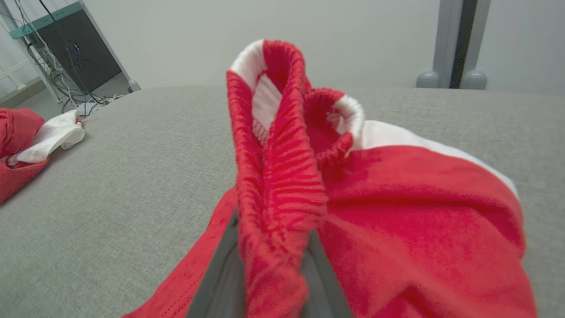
Operator: What distance is pixel (3,313) from the camera at?
A: 178 mm
B: 92 mm
C: 346 mm
D: 47 mm
Robot: A
Operator: Next, the distance between pixel (354,37) and pixel (21,269).
A: 405 mm
B: 593 mm
Robot: B
Operator: Pixel (21,269) and pixel (39,92): which one is nearer to the camera?
A: pixel (21,269)
B: pixel (39,92)
Robot: A
Operator: How much distance lies between pixel (100,80) and pixel (3,313), point to point?
A: 1841 mm
B: 1267 mm
Robot: A
Operator: Compute the depth of pixel (35,219) in camera coordinates.
A: 257 mm
B: 127 mm
Robot: A
Operator: What's the straight distance from pixel (38,132) over to pixel (35,219)?
A: 83 mm
B: 167 mm
Robot: B
Operator: What is the depth value of pixel (100,80)?
A: 1647 mm
B: 3484 mm
Robot: A
Operator: Depth of pixel (38,132) from the viewer?
A: 692 mm
B: 358 mm
Robot: B
